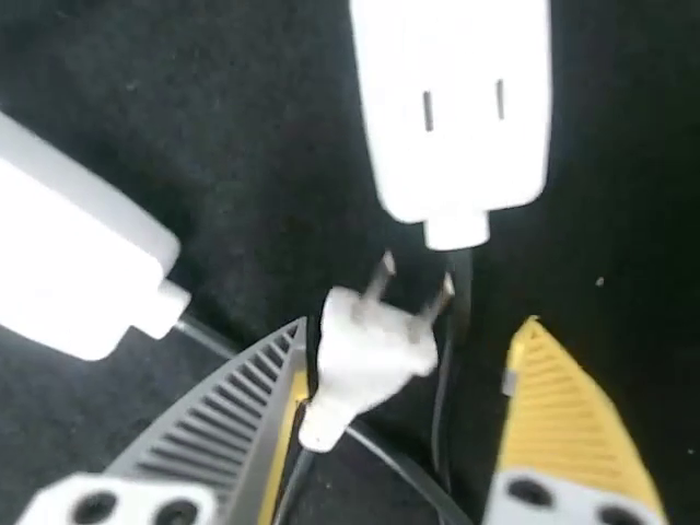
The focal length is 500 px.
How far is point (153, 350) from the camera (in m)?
0.117
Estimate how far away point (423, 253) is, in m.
0.110
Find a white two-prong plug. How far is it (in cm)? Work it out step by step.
Location: (375, 345)
Endpoints: (319, 344), (431, 370)
Apparent size = √((431 − 319)² + (370 − 344)²) = 115 px
Real size ≈ 2.3 cm
Distance from the camera = focal length × real size ÷ apparent size = 500 × 2.3 ÷ 115 = 10.0 cm
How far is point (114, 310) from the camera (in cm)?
9.7
